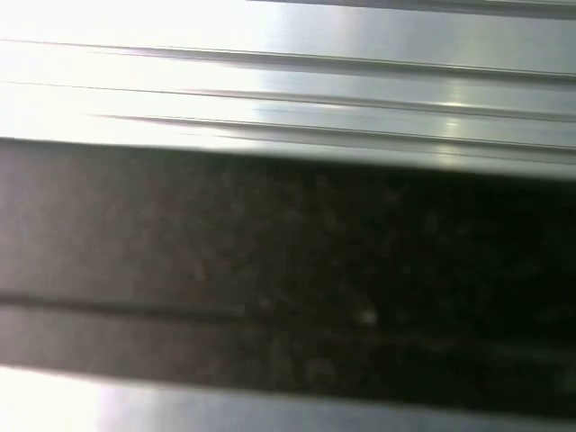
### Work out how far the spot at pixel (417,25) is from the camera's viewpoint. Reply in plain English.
Roughly 17.2 cm from the viewpoint.

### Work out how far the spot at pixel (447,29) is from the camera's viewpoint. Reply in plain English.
Roughly 17.0 cm from the viewpoint.

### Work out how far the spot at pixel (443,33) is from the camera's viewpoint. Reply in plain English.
Roughly 17.0 cm from the viewpoint.

